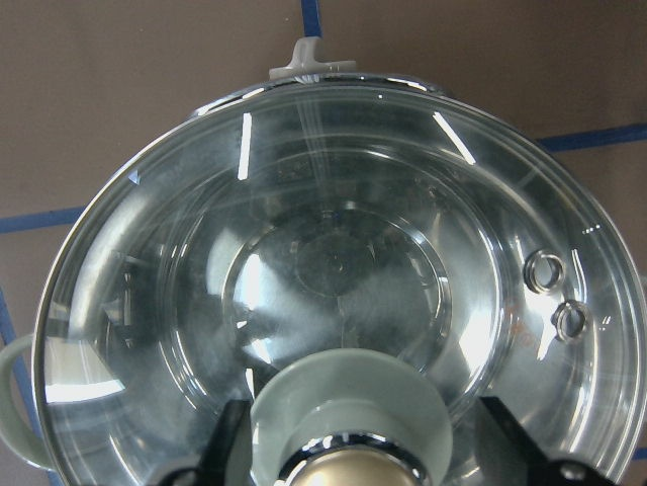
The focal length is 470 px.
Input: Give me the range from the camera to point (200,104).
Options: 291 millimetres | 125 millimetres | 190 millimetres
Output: 291 millimetres
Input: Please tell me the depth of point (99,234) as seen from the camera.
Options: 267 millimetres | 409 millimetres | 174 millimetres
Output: 174 millimetres
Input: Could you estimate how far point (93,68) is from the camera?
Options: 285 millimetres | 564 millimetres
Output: 285 millimetres
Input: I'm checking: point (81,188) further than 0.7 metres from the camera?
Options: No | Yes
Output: No
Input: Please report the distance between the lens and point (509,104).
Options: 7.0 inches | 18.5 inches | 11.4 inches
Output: 11.4 inches
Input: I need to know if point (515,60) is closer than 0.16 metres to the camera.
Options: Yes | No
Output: No
